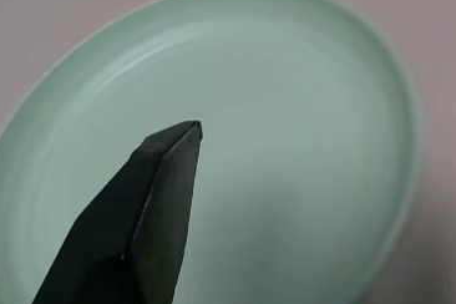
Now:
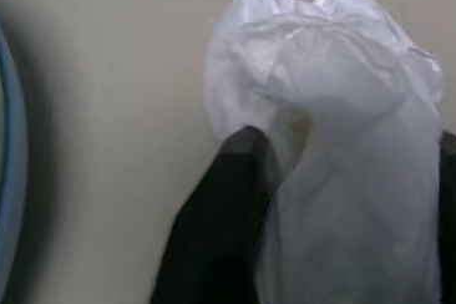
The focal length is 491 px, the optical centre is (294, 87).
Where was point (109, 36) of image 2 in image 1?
[426, 101]
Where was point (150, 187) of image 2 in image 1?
[451, 206]
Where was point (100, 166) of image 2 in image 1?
[417, 183]
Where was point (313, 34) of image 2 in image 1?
out of view
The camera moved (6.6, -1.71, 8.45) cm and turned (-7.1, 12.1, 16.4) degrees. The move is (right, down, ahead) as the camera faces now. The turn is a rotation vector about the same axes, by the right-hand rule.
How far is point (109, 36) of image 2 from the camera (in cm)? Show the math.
Match in image 1: (426, 101)
Lens distortion: small
Corrected for the turn = (426, 101) rotated by (7.1, -12.1, -16.4) degrees = (311, 19)
Parallax in x = 311 - 109 = 202 px
Pixels from centre = 311 - 294 = 17 px
Depth = (focal length · move right - pixels from centre · move ahead) / parallax = (491 · 6.6 - 17 · 8.45) / 202 = (3240.6 - 143.65) / 202 = 3096.95 / 202 = 15.3 cm
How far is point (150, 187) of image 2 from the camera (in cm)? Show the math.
Match in image 1: (451, 206)
Lens distortion: small
Corrected for the turn = (451, 206) rotated by (7.1, -12.1, -16.4) degrees = (359, 108)
Parallax in x = 359 - 150 = 209 px
Pixels from centre = 359 - 294 = 65 px
Depth = (focal length · move right - pixels from centre · move ahead) / parallax = (491 · 6.6 - 65 · 8.45) / 209 = (3240.6 - 549.25) / 209 = 2691.35 / 209 = 12.9 cm
